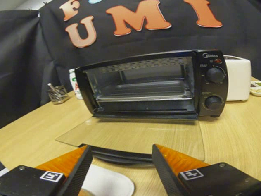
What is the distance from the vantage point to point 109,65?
0.291m

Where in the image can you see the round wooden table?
[250, 137]

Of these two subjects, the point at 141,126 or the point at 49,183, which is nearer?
the point at 49,183

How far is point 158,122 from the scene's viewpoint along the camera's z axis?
314 millimetres

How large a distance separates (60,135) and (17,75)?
89.1 centimetres

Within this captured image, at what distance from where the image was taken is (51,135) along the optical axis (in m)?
0.333

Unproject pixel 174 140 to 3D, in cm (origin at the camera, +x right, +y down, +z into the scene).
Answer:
(8.8, 9.4, 24.4)

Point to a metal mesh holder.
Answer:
(58,94)

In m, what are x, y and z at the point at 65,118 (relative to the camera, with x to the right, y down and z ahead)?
(-0.238, 0.083, 0.448)

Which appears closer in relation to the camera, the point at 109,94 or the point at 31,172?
the point at 31,172

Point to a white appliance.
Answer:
(238, 77)

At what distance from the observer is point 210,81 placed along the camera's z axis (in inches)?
8.97

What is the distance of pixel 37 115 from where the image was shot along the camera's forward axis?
0.521 m

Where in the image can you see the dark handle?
(122, 156)

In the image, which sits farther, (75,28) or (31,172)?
(75,28)

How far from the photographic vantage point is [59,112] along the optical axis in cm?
51.2

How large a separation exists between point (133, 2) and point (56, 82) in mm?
991

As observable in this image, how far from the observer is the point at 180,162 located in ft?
0.326

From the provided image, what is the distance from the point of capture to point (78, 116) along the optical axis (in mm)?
442

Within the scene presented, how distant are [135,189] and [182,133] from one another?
157 millimetres

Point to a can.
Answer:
[74,85]

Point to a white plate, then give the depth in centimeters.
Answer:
[107, 188], 15.2 centimeters

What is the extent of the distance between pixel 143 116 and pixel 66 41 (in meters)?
1.018
